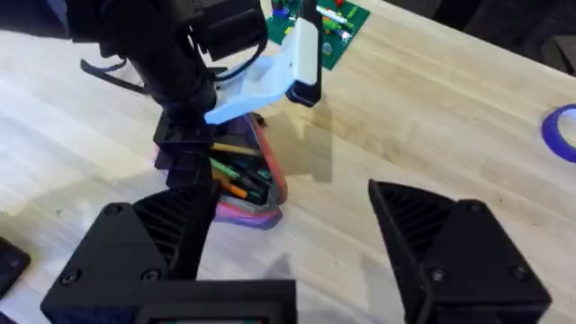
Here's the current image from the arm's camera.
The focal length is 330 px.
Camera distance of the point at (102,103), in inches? Somewhere near 22.0in.
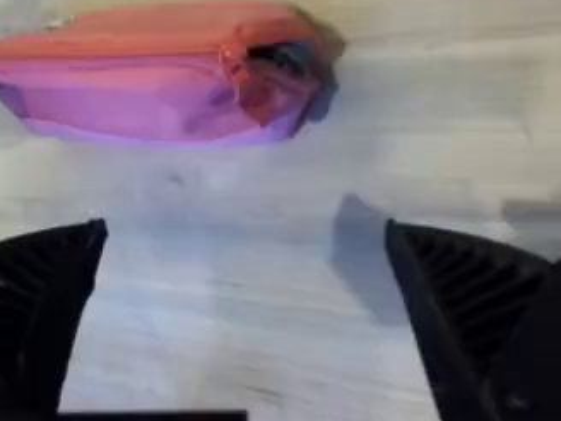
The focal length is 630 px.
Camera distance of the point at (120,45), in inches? Somewhere near 11.9in.
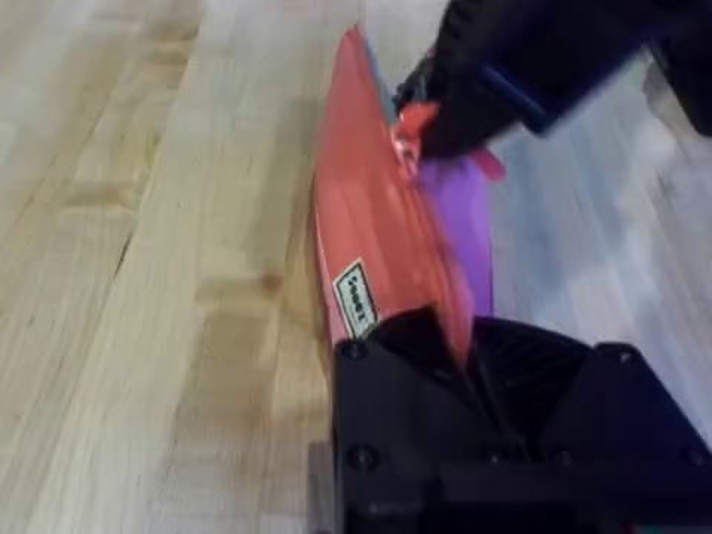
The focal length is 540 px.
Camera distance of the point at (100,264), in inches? Somewhere near 11.4in.
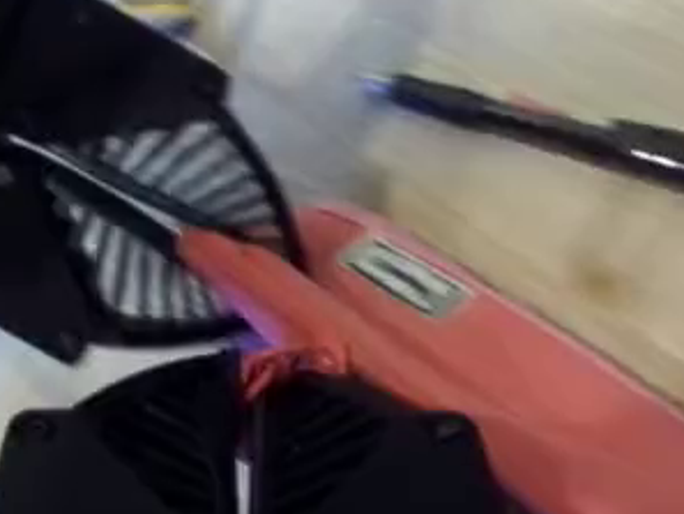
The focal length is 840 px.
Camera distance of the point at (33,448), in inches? Somewhere near 5.7in.
